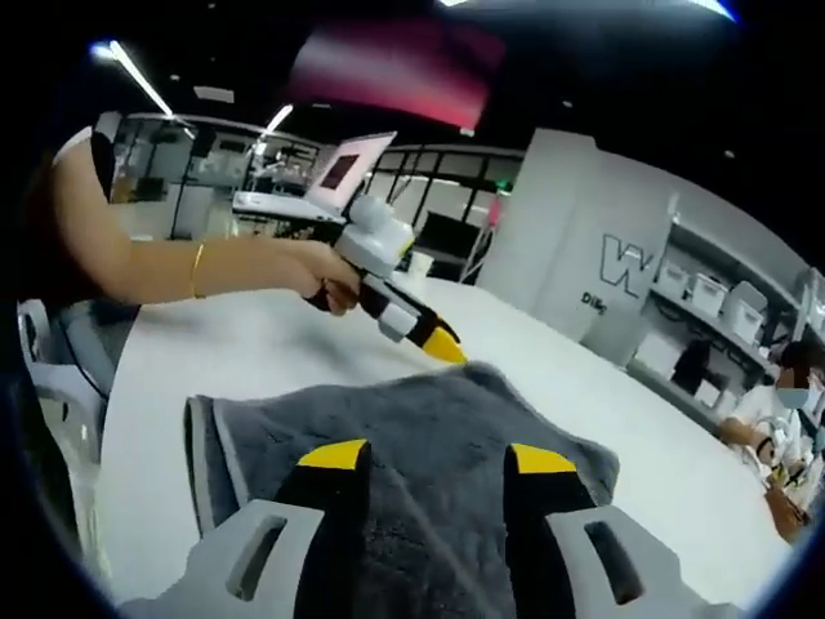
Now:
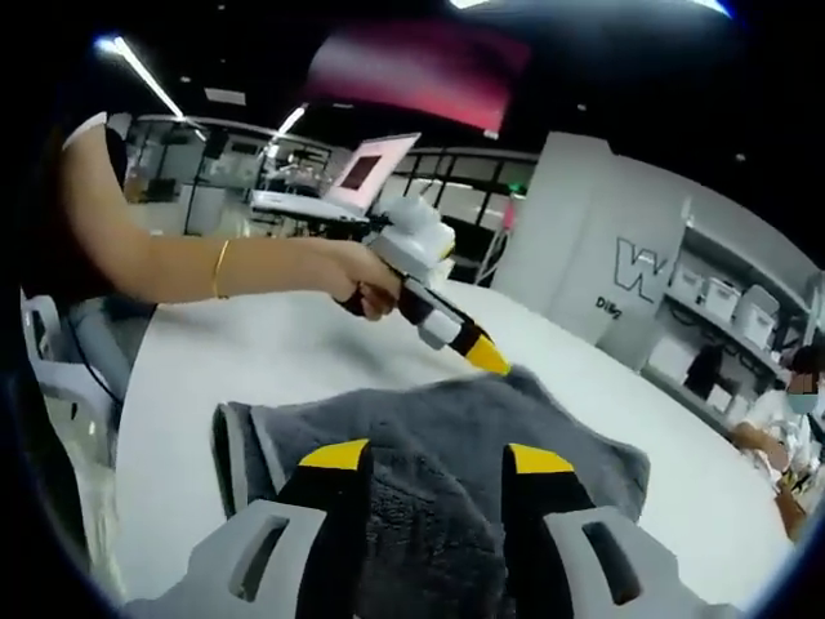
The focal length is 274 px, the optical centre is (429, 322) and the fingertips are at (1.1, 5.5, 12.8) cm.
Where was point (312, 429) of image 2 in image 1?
[270, 421]
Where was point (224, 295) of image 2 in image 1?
[201, 295]
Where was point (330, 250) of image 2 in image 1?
[295, 250]
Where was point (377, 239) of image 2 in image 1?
[341, 238]
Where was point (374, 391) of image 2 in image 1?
[335, 386]
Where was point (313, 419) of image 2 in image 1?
[274, 413]
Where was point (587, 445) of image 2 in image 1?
[552, 442]
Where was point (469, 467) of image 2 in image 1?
[421, 462]
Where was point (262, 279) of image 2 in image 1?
[233, 280]
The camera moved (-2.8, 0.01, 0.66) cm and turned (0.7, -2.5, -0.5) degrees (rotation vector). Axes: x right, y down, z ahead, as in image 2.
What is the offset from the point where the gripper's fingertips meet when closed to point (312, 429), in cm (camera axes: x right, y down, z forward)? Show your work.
Same point in image 1: (270, 421)
Lens distortion: too large to triangulate
Estimated depth ≈ 15.5 cm
Right of the camera ≈ -7.5 cm
Down from the camera ≈ 6.9 cm
Offset = (right, down, depth) - fingertips = (-7.5, 6.9, 15.5) - (1.1, 5.5, 12.8) = (-8.6, 1.4, 2.7) cm
Is that point where the fingertips would close? no
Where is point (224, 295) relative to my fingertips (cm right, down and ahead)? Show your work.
Same point in image 1: (201, 295)
Lens distortion: too large to triangulate
Estimated depth ≈ 21.4 cm
Right of the camera ≈ -20.2 cm
Down from the camera ≈ -2.7 cm
Offset = (right, down, depth) - fingertips = (-20.2, -2.7, 21.4) - (1.1, 5.5, 12.8) = (-21.3, -8.2, 8.6) cm
Is that point where the fingertips would close? no
